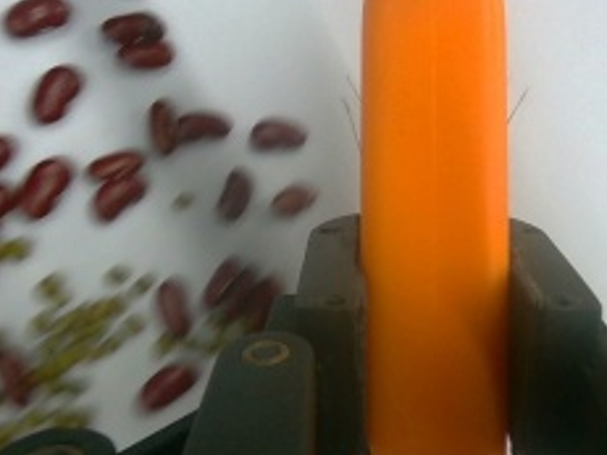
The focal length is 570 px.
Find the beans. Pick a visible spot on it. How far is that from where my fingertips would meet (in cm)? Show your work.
Where the fingertips would meet: pixel (425, 304), depth ≈ 11.2 cm
Beans: pixel (48, 188), depth ≈ 14.1 cm
Forward = object depth - fingertip depth = 14.1 - 11.2 = 2.9 cm
Right of the fingertips ≈ -9.1 cm
Down from the fingertips ≈ -2.7 cm
Total distance = sqrt(forward^2 + right^2 + down^2) = sqrt(2.9^2 + (-9.1)^2 + (-2.7)^2) = 9.9 cm
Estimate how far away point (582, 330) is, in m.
0.075
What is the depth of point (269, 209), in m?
0.166
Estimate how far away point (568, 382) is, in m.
0.077
